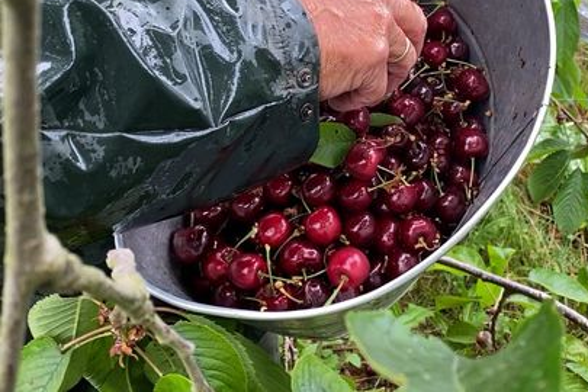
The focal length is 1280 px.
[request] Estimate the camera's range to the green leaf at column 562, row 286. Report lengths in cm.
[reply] 87.4cm
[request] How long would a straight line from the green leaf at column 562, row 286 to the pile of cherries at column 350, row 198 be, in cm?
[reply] 16.5cm
